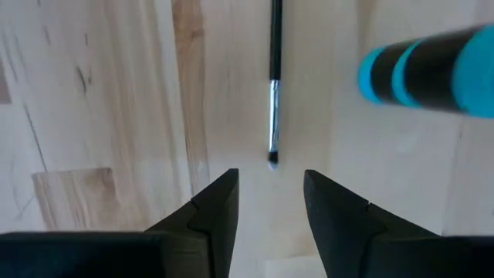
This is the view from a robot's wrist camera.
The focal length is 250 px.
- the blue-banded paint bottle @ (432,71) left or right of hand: Right.
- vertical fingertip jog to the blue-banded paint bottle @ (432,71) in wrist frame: 4.8 cm up.
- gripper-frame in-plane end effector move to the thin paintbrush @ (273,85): 0.4 cm to the right, 3.6 cm up.
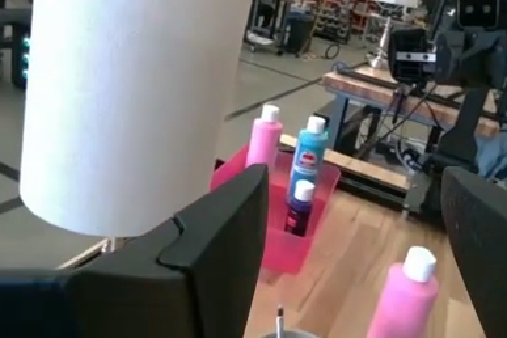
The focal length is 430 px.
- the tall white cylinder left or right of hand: Left.
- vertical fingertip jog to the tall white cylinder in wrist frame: 0.2 cm up.
